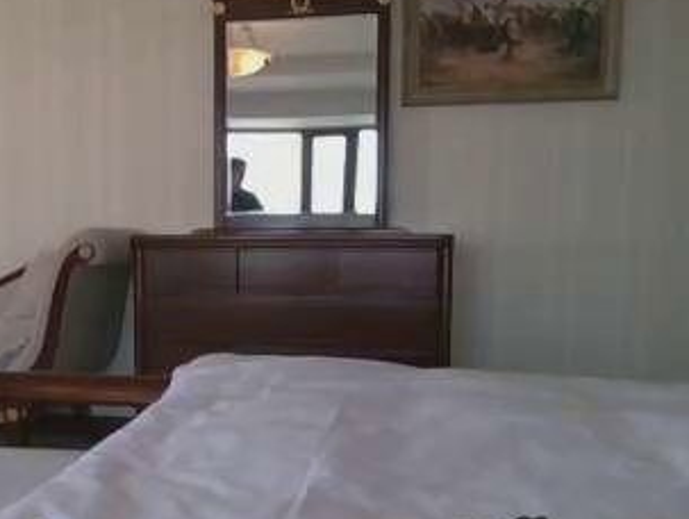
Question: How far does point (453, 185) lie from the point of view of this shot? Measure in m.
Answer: Around 3.658 meters.

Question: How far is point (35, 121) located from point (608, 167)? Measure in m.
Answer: Around 2.314 meters.

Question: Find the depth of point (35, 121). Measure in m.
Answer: Around 3.736 meters.

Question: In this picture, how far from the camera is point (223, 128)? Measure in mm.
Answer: Around 3636 millimeters.

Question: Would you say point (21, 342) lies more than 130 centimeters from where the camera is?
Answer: Yes.

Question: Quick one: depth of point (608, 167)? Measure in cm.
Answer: Around 362.6 centimeters.

